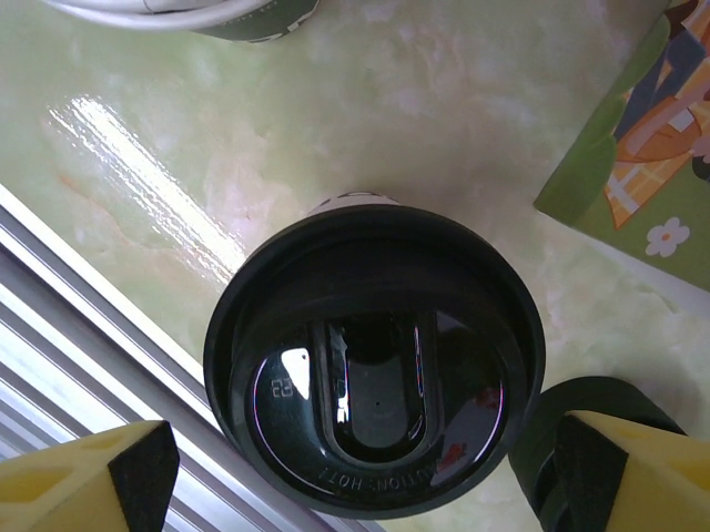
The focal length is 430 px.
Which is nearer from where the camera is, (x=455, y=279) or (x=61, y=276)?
(x=455, y=279)

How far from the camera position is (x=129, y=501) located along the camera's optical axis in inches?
3.01

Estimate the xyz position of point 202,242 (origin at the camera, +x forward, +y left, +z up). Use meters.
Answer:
(0.213, 0.077, 0.012)

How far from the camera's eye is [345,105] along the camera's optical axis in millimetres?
194

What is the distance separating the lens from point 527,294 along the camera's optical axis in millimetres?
106

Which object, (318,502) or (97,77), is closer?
(318,502)

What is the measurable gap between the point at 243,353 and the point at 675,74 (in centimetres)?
18.5

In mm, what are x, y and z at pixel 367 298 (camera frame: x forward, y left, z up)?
(88, -2, -6)

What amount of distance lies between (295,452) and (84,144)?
175 mm

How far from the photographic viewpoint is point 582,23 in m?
0.186

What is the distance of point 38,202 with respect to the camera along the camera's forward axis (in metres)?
0.204

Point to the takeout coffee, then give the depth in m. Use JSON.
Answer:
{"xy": [372, 366], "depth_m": 0.097}

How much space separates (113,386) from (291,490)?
6.93 inches

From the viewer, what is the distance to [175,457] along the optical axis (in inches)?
3.72

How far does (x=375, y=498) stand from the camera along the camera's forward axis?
0.362 ft

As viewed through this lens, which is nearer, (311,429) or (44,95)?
(311,429)

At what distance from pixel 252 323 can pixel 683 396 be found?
0.900ft

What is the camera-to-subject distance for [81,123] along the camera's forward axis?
0.633 ft
